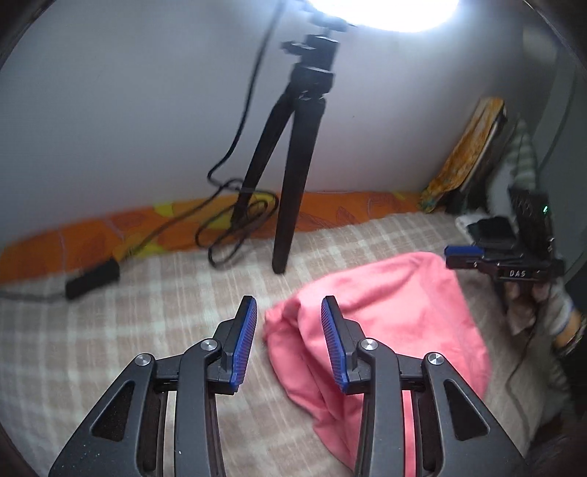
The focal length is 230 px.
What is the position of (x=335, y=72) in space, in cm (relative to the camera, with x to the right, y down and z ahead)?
(5.0, -18.1, 18.3)

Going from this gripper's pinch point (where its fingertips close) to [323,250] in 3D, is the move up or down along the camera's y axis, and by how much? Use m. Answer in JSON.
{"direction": "up", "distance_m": 0.028}

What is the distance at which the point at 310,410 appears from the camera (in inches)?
5.15

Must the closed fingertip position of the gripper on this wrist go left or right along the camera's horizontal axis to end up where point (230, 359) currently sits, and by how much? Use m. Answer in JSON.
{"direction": "left", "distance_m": 0.021}

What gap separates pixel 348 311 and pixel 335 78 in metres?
0.230

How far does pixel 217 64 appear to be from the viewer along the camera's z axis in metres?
0.142

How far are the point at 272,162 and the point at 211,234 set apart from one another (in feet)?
0.363

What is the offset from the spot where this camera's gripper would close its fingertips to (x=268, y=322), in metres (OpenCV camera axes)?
(-0.015, 0.022, 0.027)

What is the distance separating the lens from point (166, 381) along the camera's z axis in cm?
6.2

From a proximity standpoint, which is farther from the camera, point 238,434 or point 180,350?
point 180,350

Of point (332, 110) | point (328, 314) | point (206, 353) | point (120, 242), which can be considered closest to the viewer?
point (206, 353)

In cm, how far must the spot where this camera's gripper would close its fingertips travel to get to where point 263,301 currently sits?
6.5

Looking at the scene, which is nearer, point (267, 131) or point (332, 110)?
point (267, 131)

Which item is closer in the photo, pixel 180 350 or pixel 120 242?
pixel 180 350

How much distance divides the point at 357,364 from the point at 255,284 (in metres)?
0.140

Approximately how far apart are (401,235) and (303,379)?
0.832ft

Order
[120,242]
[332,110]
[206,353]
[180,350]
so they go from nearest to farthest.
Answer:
[206,353] → [180,350] → [120,242] → [332,110]

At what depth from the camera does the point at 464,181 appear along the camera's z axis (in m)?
0.368

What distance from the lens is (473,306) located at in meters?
0.247

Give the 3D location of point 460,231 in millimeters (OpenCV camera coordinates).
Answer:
(364, -28, 378)

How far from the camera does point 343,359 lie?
0.236 feet

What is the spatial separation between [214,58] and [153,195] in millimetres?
163

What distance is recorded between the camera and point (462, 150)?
33.9 centimetres

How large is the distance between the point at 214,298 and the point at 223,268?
3.2cm

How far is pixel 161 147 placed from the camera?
0.184 meters

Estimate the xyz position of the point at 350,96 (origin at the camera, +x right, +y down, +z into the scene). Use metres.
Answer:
(0.071, -0.172, 0.214)

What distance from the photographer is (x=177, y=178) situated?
222 millimetres
